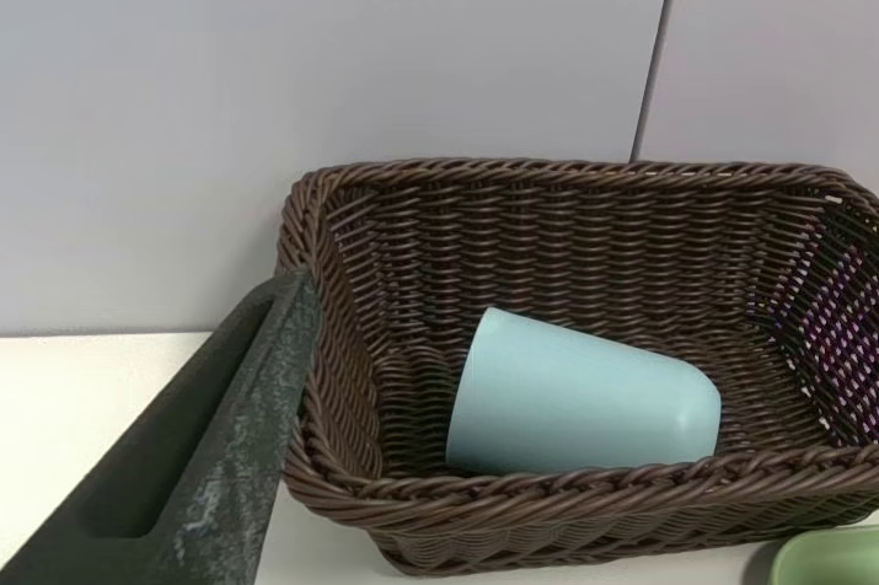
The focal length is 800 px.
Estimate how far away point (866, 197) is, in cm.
41.0
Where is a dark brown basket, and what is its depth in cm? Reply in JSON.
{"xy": [738, 264], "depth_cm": 44.5}
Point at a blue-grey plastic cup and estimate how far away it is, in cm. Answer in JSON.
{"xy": [574, 400], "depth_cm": 31.2}
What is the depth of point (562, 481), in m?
0.256
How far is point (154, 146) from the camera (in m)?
0.356
